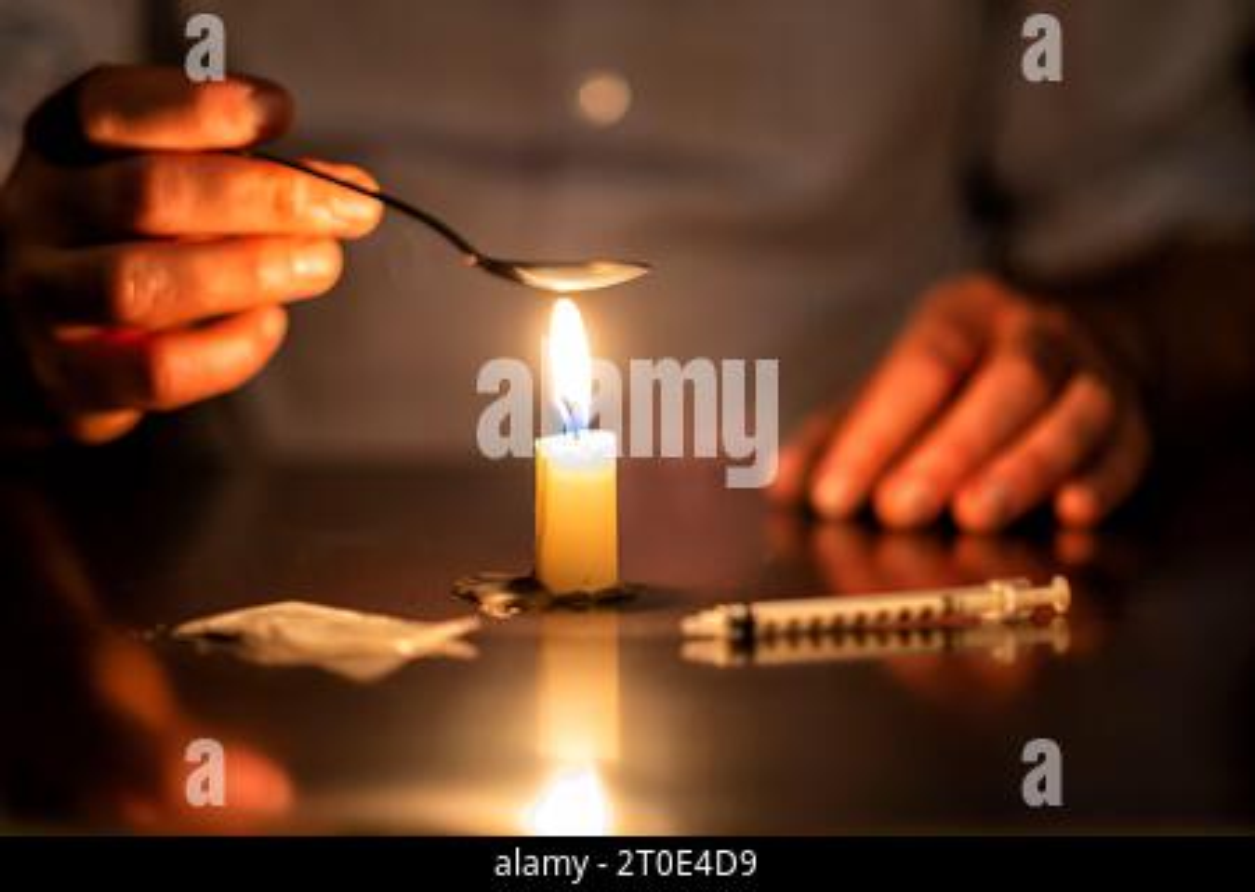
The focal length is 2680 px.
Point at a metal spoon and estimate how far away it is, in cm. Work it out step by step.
Position in the image: (486, 263)
Edge pixels: (238, 154), (631, 280)
Apparent size = √((631 − 238)² + (280 − 154)²) = 413 px
Real size ≈ 11.7 cm
Depth = focal length × real size ÷ apparent size = 2680 × 11.7 ÷ 413 = 75.9 cm
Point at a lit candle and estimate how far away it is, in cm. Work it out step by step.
Position in the image: (575, 475)
Edge pixels: (567, 299), (581, 589)
Apparent size = √((581 − 567)² + (589 − 299)²) = 290 px
Real size ≈ 8.0 cm
Depth = focal length × real size ÷ apparent size = 2680 × 8.0 ÷ 290 = 73.9 cm
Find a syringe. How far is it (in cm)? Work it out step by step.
Position in the image: (882, 611)
Edge pixels: (681, 625), (1069, 595)
Apparent size = √((1069 − 681)² + (625 − 595)²) = 389 px
Real size ≈ 10.4 cm
Depth = focal length × real size ÷ apparent size = 2680 × 10.4 ÷ 389 = 71.7 cm
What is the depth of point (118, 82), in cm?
87.5
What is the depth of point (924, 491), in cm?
83.5
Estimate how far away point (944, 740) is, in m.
0.637
